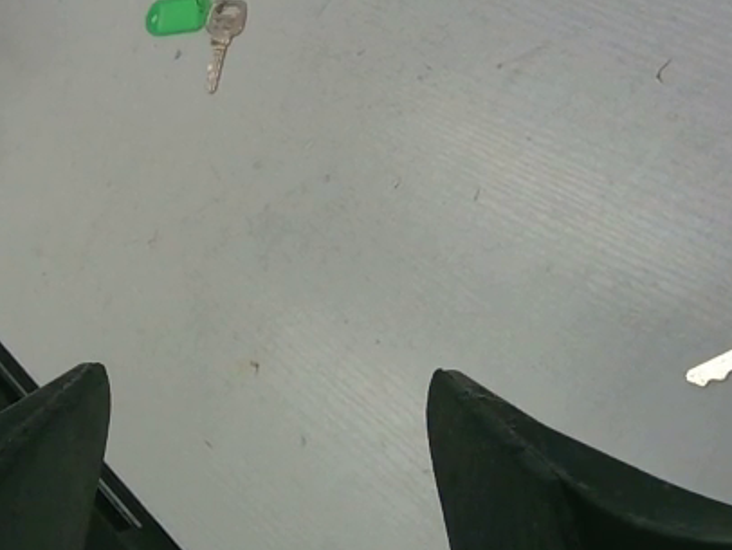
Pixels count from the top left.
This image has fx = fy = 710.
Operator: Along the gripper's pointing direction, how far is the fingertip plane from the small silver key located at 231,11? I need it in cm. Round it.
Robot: Around 30 cm forward.
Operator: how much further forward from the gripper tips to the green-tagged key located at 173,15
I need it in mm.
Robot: Roughly 316 mm.
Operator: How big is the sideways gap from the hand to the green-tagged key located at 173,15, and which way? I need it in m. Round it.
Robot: 0.06 m left, roughly.
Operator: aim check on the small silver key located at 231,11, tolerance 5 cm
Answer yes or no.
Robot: No.
